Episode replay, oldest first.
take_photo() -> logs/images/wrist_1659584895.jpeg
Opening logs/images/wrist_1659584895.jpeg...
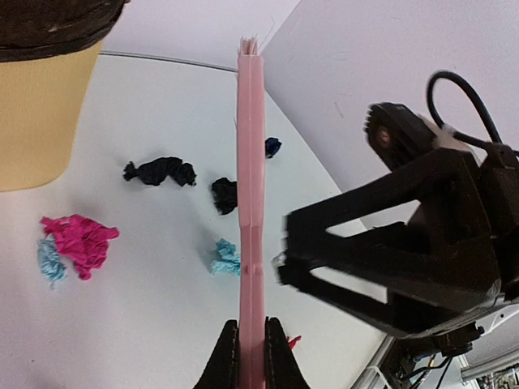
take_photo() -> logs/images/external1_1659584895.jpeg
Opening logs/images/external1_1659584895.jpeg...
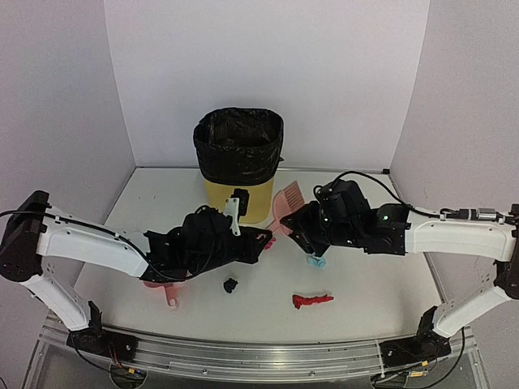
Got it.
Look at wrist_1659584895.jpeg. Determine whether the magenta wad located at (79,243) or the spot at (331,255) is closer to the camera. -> spot at (331,255)
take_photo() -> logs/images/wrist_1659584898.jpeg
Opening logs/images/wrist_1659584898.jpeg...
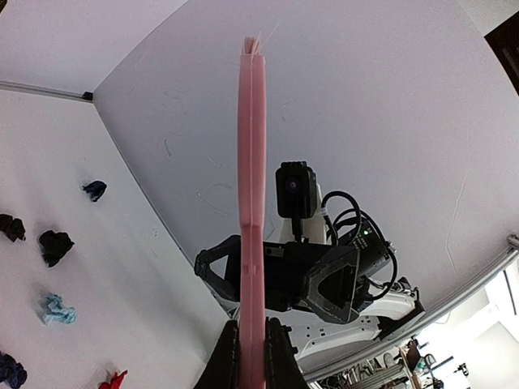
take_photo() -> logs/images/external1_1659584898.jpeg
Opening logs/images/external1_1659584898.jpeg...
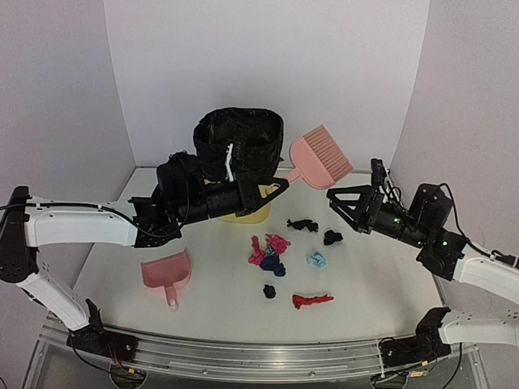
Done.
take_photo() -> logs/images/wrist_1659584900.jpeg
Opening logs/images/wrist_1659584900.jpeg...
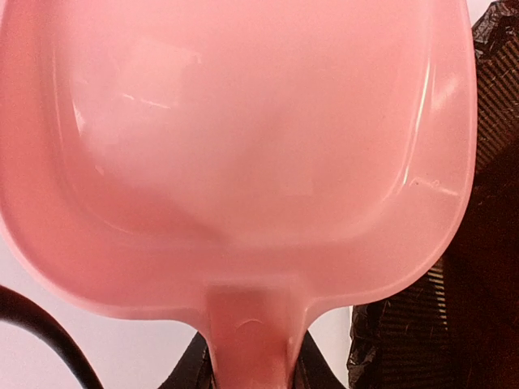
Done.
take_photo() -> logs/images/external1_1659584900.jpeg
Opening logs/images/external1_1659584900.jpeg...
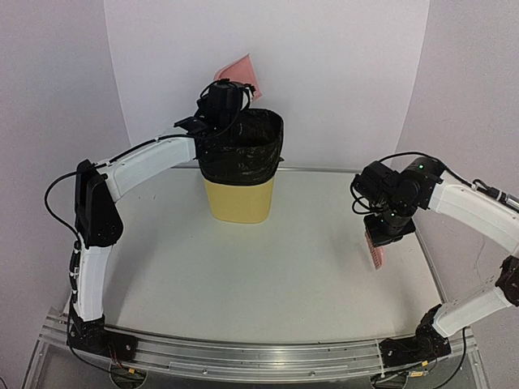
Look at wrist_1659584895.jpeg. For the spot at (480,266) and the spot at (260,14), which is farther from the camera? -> spot at (260,14)
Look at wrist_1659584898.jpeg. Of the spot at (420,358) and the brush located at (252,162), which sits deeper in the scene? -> spot at (420,358)
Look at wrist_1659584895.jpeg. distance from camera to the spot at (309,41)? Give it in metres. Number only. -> 0.645
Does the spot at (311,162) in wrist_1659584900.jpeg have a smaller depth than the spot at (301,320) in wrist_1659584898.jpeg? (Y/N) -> Y.
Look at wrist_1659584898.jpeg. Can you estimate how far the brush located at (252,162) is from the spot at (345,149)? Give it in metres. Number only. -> 0.524
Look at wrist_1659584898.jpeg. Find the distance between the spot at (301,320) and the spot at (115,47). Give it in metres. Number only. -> 0.819
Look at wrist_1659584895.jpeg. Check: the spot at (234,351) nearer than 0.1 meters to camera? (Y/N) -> Y.
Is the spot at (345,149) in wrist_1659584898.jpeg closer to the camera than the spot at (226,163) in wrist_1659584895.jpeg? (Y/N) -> N.
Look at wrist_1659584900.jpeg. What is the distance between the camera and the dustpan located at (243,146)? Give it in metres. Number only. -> 0.081
